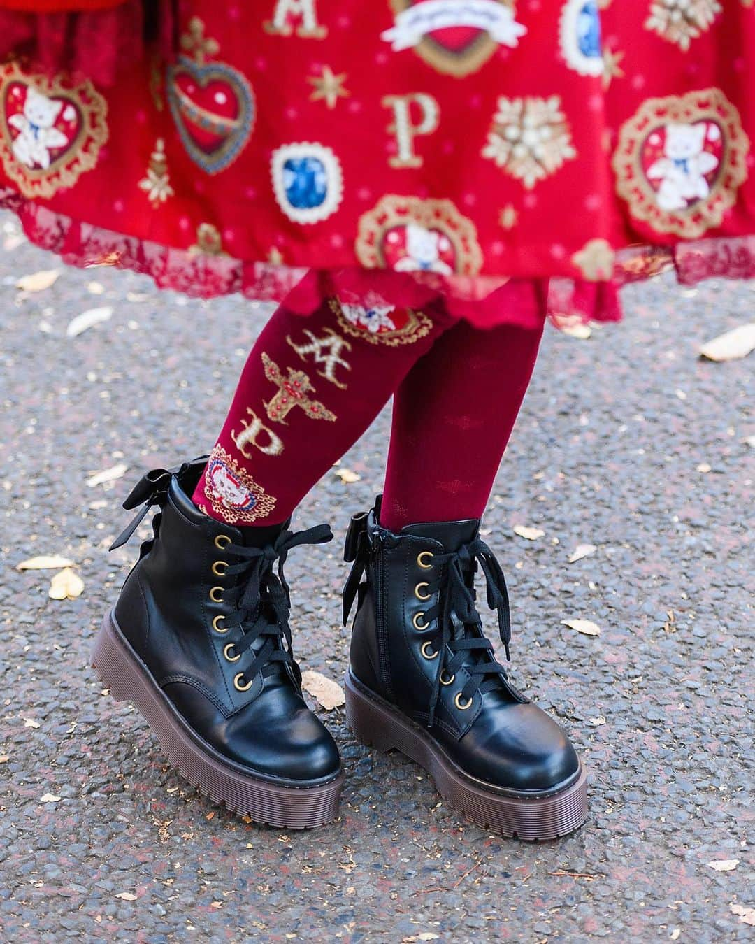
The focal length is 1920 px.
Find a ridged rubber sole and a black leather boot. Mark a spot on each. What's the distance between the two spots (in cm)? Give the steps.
Ridged rubber sole: at (205, 754), depth ≈ 133.3 cm
Black leather boot: at (218, 658), depth ≈ 134.0 cm
Difference in the image plane ≈ 6.7 cm
Depth difference = 134.0 − 133.3 = 0.7 cm
Total distance = √(difference in the image plane² + depth difference²) = √(6.7² + 0.7²) = 6.7 cm
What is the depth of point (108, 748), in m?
1.423
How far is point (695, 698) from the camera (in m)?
1.479
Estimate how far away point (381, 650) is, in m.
1.367
